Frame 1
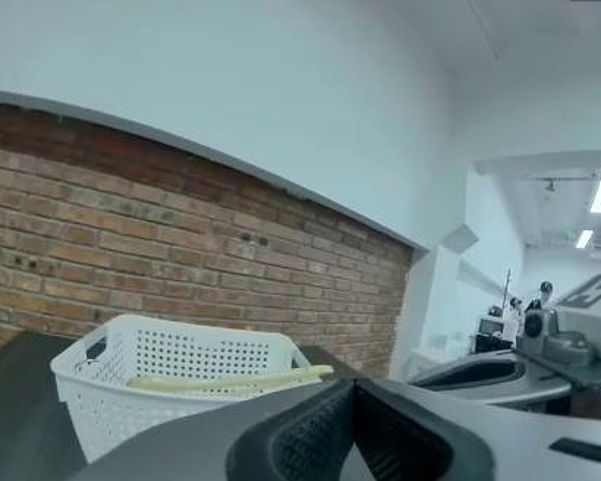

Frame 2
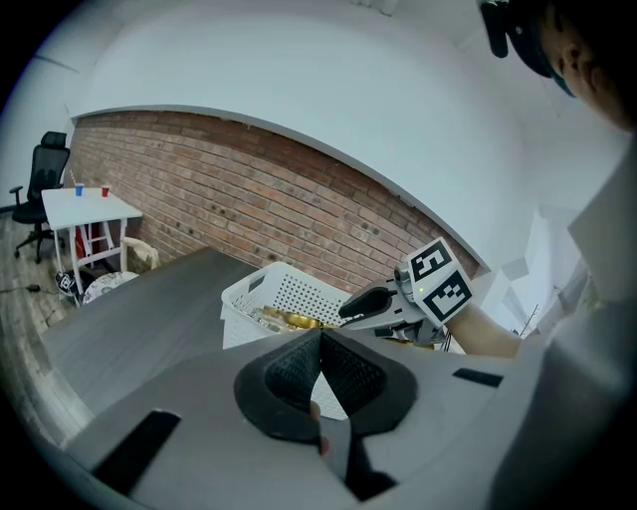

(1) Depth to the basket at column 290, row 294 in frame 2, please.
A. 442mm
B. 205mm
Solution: A.
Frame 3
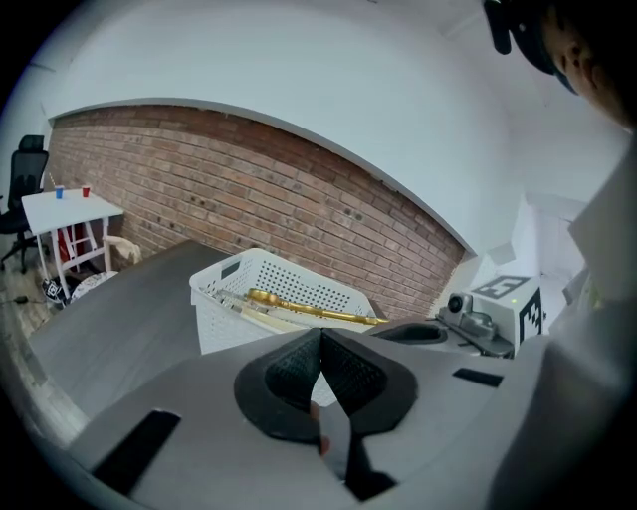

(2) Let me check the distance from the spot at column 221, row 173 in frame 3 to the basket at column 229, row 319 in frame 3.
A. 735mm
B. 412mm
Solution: A.
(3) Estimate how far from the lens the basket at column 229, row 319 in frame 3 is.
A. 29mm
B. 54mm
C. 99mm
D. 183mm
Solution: D.
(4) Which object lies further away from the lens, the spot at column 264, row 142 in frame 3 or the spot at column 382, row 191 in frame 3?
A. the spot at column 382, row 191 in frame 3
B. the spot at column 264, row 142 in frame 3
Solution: A.
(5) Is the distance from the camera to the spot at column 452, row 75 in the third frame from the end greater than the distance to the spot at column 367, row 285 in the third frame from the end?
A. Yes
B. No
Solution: A.
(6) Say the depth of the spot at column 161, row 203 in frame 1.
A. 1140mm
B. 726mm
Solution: B.
